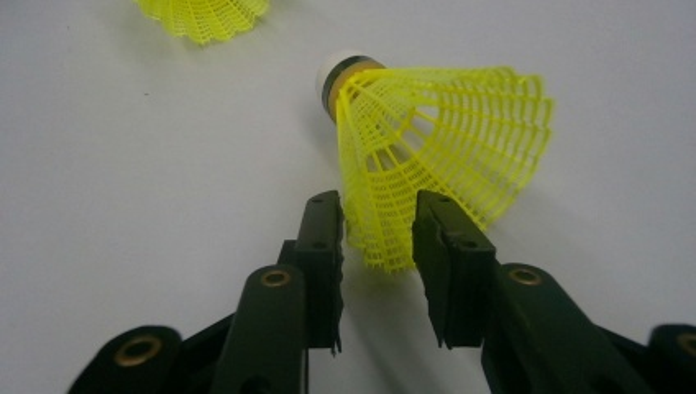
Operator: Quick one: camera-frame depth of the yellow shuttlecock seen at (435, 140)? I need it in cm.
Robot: Looks like 12.5cm.
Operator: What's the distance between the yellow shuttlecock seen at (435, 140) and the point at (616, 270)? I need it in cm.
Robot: Just about 7.3cm.
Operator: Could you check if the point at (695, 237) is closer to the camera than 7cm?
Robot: No.
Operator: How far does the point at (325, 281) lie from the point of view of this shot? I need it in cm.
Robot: The depth is 7.1cm.
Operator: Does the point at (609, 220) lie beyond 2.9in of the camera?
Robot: Yes.
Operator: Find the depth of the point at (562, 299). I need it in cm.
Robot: Estimated at 6.1cm.
